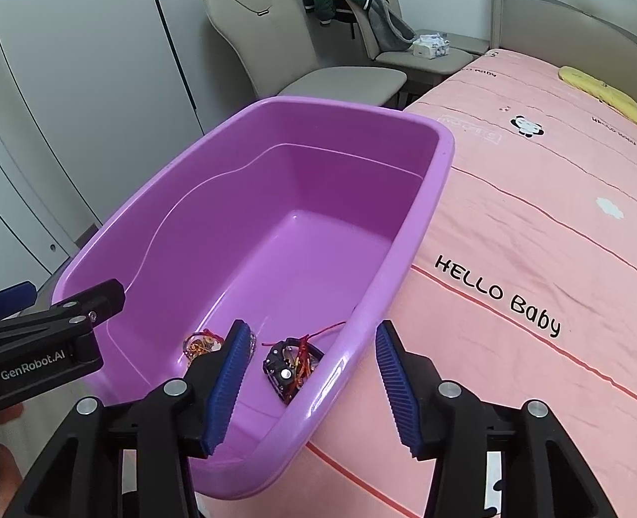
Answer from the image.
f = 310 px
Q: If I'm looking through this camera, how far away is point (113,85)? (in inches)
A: Roughly 27.5 in.
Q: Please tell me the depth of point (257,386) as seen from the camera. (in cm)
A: Roughly 32.0 cm.
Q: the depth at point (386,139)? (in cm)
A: Roughly 31.7 cm.
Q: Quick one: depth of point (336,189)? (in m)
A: Roughly 0.411 m.
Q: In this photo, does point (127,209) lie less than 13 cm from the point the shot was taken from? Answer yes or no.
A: No.
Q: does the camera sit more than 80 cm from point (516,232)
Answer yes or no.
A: No.
